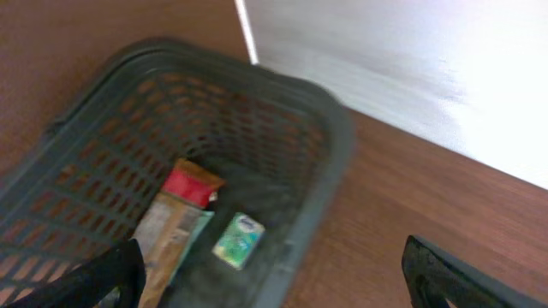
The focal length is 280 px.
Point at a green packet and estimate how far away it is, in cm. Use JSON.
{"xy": [241, 238], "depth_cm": 46.2}
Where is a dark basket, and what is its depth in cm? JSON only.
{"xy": [177, 102], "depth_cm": 40.6}
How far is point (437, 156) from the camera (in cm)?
54.2
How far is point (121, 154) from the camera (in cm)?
36.7
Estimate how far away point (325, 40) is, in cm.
51.6
